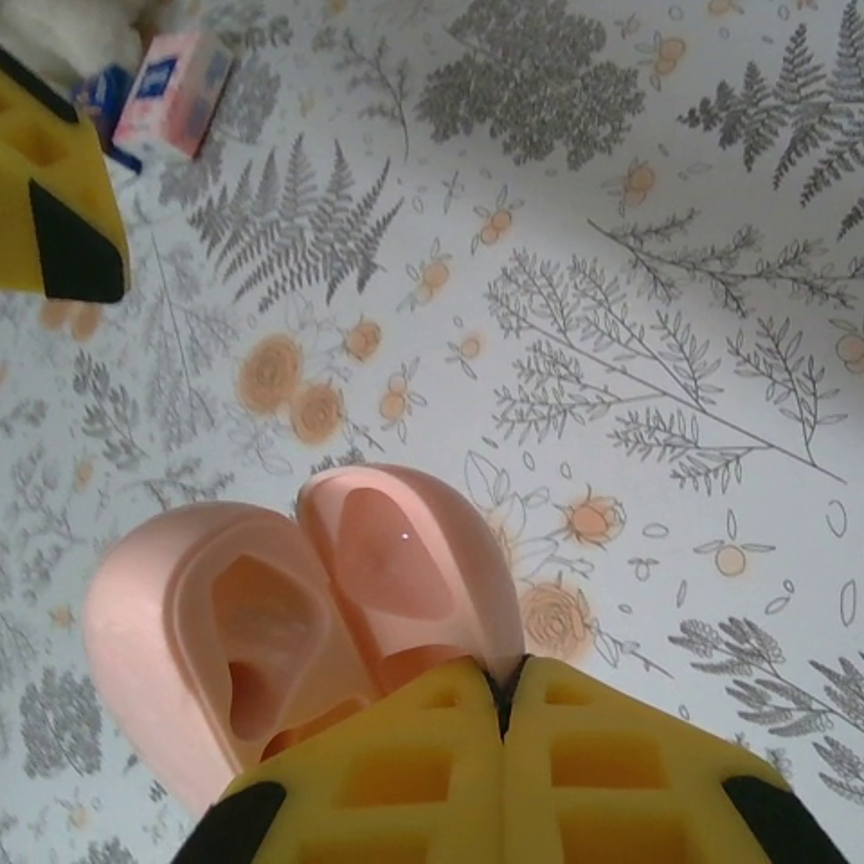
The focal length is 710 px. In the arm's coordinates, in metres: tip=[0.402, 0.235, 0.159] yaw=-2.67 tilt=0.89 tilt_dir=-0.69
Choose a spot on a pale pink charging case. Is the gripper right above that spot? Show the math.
Pale pink charging case: at (245, 625)
Spot straight below the gripper: (709, 690)
Error right in the image ≈ -0.028 m
Error up in the image ≈ 0.010 m
Image right, in the arm's axes = (cos(yaw), sin(yaw)) = (cos(-2.67), sin(-2.67)) = (-0.891, -0.454)
Image up, in the arm's axes = (-sin(yaw), cos(yaw)) = (0.454, -0.891)
Move = error right × image right + error up × image up = -0.028 × (-0.891, -0.454) + 0.010 × (0.454, -0.891) = (0.029, 0.004) m
Goal = tip + move = (0.402, 0.235) + (0.029, 0.004) = (0.431, 0.239) m
Distance to move = √(0.029² + 0.004²) = 0.029 m
Lined up (within 0.02 m)? 0.029 ≥ 0.02, so no
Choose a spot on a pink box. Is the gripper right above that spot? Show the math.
Pink box: at (182, 80)
Spot straight below the gripper: (709, 690)
Error right in the image ≈ -0.253 m
Error up in the image ≈ 0.339 m
Image right, in the arm's axes = (cos(yaw), sin(yaw)) = (cos(-2.67), sin(-2.67)) = (-0.891, -0.454)
Image up, in the arm's axes = (-sin(yaw), cos(yaw)) = (0.454, -0.891)
Move = error right × image right + error up × image up = -0.253 × (-0.891, -0.454) + 0.339 × (0.454, -0.891) = (0.379, -0.187) m
Goal = tip + move = (0.402, 0.235) + (0.379, -0.187) = (0.781, 0.048) m
Distance to move = √(0.379² + (-0.187)²) = 0.423 m
Lined up (within 0.02 m)? 0.423 ≥ 0.02, so no
